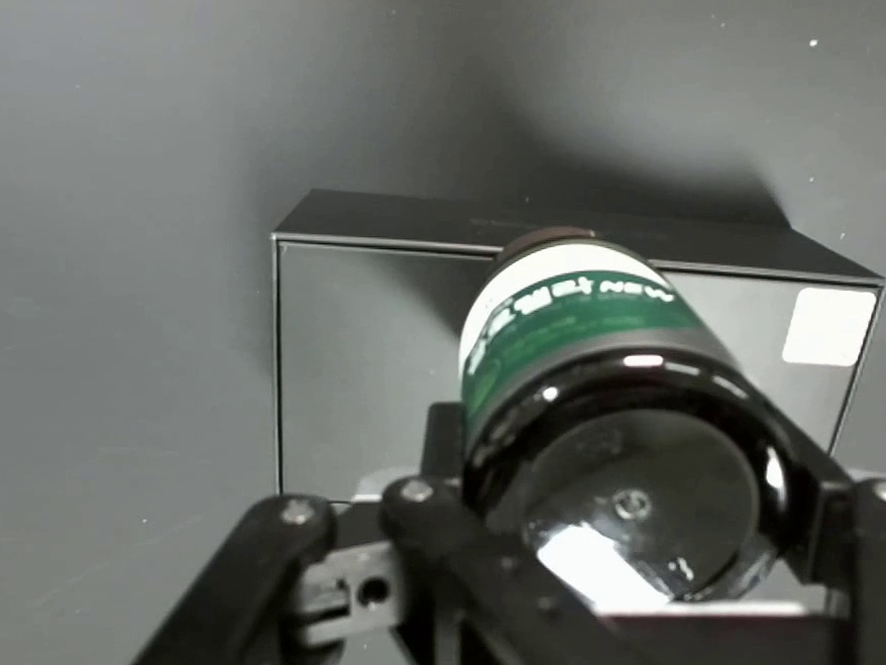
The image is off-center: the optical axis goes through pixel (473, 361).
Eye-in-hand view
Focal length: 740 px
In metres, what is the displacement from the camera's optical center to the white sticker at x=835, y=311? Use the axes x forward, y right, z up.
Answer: 0.243, 0.119, 0.017
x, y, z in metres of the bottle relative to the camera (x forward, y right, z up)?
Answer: 0.127, 0.026, -0.015
